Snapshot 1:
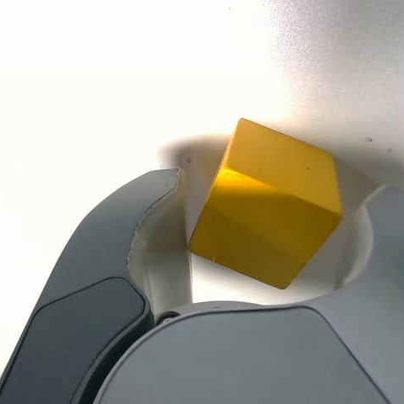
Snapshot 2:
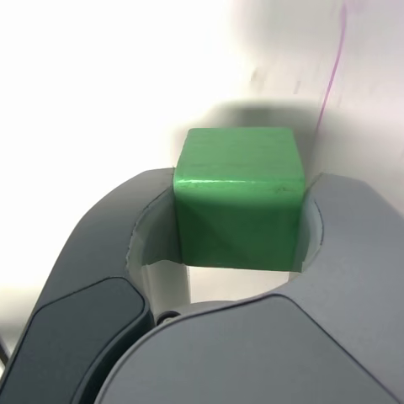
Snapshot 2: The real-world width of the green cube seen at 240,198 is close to 3.8 cm.
